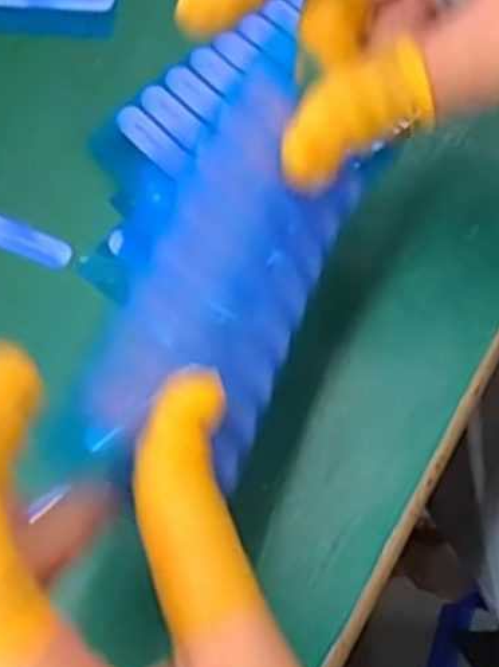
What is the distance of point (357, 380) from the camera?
0.952 ft

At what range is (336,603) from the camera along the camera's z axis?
26.8 centimetres

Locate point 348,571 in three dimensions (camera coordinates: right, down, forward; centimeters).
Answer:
(3.0, 7.0, 27.2)

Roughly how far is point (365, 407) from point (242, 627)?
0.12 metres

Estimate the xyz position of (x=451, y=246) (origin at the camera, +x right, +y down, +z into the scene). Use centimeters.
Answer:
(6.9, -3.0, 30.0)

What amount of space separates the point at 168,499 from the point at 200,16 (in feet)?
0.41

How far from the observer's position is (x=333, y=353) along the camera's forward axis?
0.965 ft

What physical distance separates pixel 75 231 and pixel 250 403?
0.389 feet

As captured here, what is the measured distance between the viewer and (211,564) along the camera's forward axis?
0.18 meters

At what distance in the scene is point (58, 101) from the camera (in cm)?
33.0

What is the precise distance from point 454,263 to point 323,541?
0.10 meters

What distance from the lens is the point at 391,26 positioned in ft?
0.79

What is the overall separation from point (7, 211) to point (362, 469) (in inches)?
6.01

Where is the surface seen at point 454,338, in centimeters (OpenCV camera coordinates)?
(6.7, 0.1, 29.2)

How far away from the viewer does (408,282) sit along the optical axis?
299 millimetres

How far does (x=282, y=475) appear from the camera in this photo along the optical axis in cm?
28.1

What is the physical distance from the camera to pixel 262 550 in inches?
10.75
